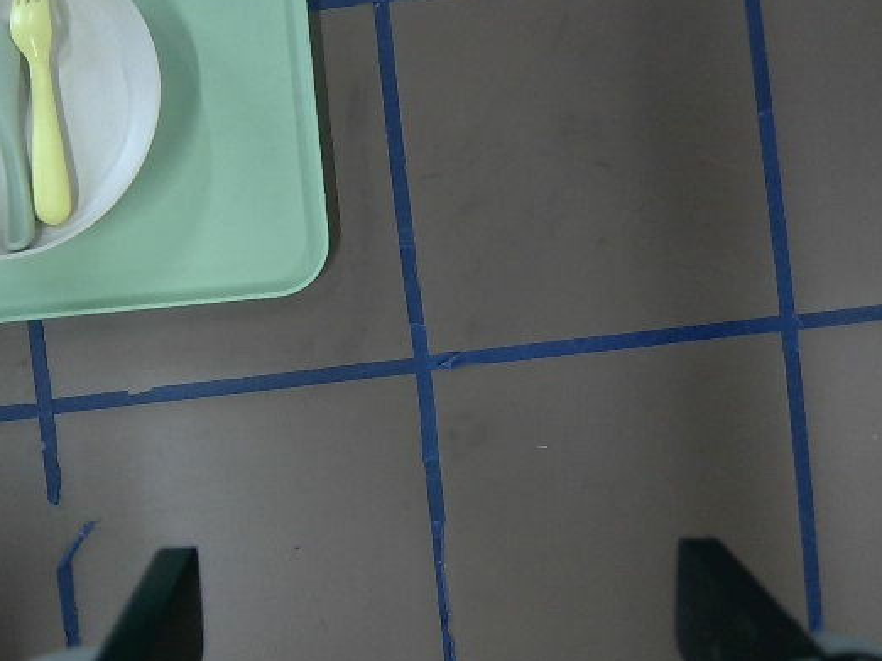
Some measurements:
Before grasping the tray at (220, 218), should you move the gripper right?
no
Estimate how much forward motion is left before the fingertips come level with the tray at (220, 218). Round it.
0.35 metres
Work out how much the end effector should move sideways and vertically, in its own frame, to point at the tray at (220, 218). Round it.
0.11 metres to the left and 0.06 metres up
